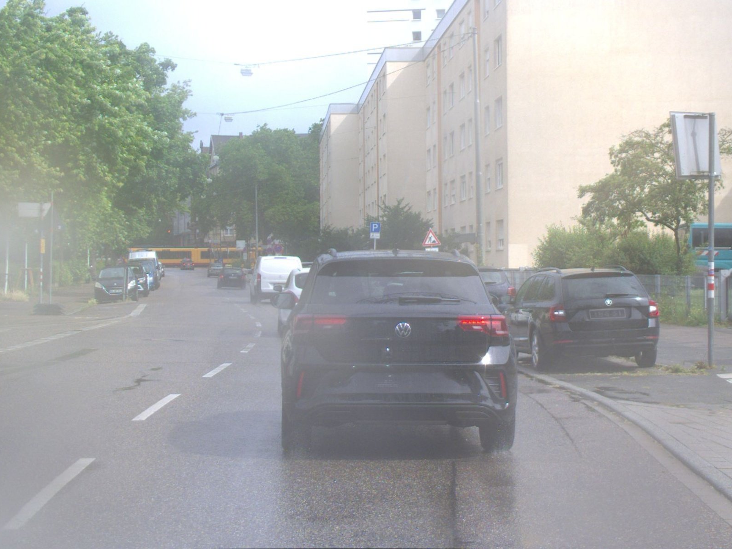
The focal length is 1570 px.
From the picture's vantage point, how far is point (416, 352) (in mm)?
10936

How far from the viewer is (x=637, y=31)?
226 ft

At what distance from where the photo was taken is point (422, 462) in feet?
36.1

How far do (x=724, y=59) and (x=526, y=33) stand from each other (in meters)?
8.80

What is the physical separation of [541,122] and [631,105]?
13.2 feet

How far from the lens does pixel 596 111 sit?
68872 mm

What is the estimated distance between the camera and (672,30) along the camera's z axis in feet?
226

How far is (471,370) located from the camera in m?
11.0

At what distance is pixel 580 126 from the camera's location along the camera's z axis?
68862 millimetres

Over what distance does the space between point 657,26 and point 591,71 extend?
11.5 feet

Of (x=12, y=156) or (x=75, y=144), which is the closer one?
(x=12, y=156)

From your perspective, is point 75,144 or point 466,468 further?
point 75,144

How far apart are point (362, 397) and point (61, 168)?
38.3 metres

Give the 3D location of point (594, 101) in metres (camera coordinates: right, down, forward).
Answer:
(10.03, -7.52, 68.89)

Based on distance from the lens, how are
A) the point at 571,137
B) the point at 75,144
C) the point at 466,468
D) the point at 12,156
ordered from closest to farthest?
the point at 466,468, the point at 12,156, the point at 75,144, the point at 571,137

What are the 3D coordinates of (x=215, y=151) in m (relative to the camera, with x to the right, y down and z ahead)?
(-7.28, -5.89, 75.56)

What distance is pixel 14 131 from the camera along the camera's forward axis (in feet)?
158

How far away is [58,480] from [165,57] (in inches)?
2648

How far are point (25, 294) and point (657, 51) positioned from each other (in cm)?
2931

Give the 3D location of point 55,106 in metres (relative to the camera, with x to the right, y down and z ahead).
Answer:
(-9.75, -5.22, 48.99)

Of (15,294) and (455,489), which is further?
(15,294)

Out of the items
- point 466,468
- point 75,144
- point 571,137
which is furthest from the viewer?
point 571,137

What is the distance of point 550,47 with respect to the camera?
68.7 metres
